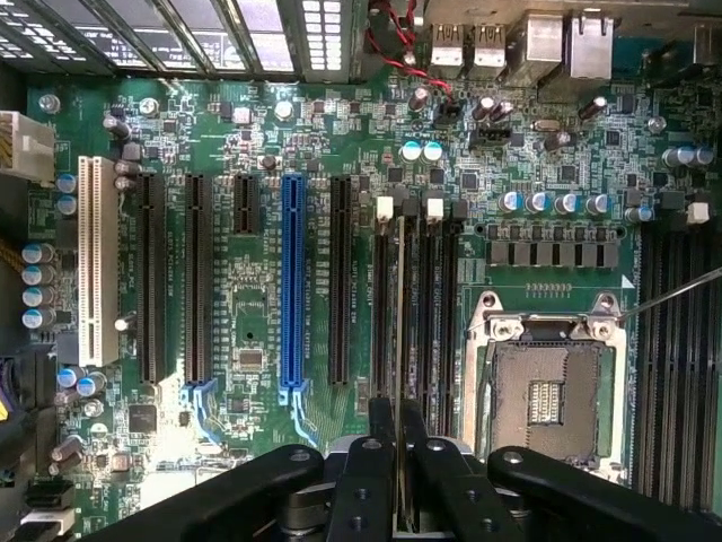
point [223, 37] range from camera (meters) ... 0.174
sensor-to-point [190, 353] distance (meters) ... 0.187
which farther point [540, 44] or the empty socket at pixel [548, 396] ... empty socket at pixel [548, 396]
